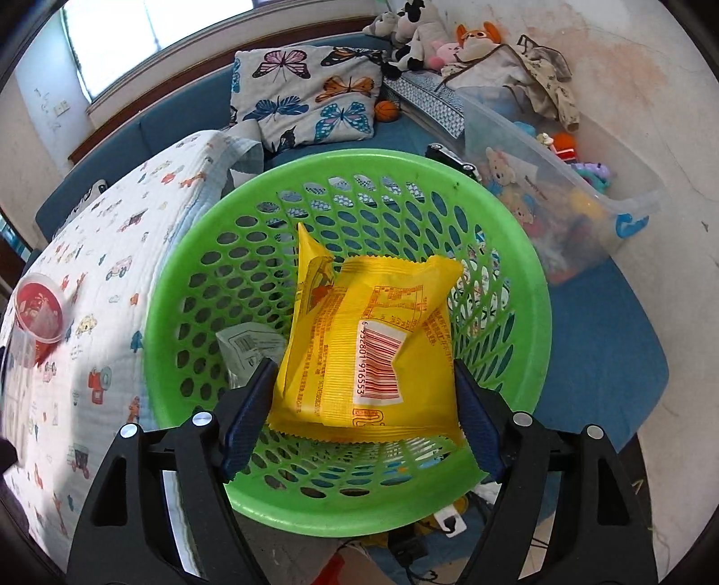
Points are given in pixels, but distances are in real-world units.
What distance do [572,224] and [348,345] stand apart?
1.450 feet

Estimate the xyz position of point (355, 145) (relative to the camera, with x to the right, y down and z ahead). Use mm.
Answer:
(-21, -473, 820)

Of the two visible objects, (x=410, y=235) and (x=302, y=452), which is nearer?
(x=302, y=452)

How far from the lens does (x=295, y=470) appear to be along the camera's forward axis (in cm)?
15.7

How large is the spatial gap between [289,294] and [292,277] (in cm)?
2.3

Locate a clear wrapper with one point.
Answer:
(247, 346)

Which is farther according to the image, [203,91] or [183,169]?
[203,91]

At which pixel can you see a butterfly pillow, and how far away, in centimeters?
(310, 99), 81.5 centimeters

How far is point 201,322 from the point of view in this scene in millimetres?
205

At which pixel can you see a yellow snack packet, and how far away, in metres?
(372, 341), 0.101 metres

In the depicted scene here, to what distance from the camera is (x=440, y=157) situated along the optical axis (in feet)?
1.996

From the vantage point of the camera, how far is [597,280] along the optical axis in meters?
0.446

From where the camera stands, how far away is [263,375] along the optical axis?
94 mm

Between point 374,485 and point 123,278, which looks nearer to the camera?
point 374,485

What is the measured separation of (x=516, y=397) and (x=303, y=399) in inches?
3.80

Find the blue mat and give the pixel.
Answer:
[597,351]

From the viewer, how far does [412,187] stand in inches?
8.59

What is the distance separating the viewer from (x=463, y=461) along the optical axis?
0.339 feet

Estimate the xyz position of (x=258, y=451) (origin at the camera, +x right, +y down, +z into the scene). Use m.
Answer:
(-0.072, 0.112, 0.161)

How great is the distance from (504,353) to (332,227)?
0.658 feet

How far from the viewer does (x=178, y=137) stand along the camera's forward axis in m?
0.876

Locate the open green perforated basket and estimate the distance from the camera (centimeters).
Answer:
(508,269), 15.9 centimeters
